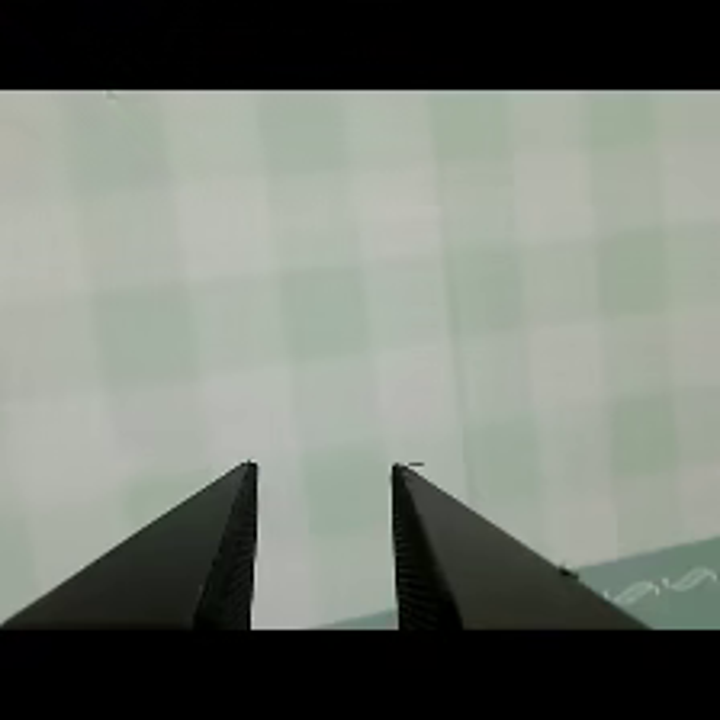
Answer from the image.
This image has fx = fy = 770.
(1) Find out if the point at (261, 461) is farther than 5in from the camera
Return JSON.
Solution: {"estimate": true}
(2) What is the distance between the camera and the point at (204, 374) in inches? No need to be exact. Return JSON.
Solution: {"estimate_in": 13}
(3) Can you see whether the point at (107, 374) or the point at (673, 184) is farther from the camera? Return JSON.
Solution: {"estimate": "point at (673, 184)"}
(4) Less than 30in from the camera: is that where the point at (631, 210) is? Return JSON.
Solution: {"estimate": true}
(5) So how far is the point at (445, 114) from the point at (300, 403) in inches? No need to be exact. Return JSON.
Solution: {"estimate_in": 6}
